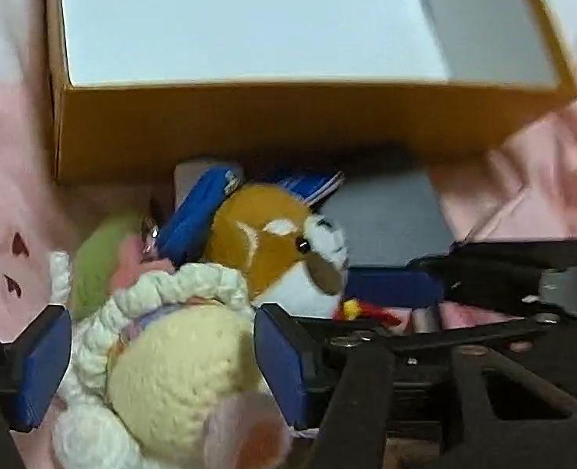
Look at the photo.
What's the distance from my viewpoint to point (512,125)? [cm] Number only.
35.4
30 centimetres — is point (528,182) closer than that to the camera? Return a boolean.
False
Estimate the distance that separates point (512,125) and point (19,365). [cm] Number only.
33.7
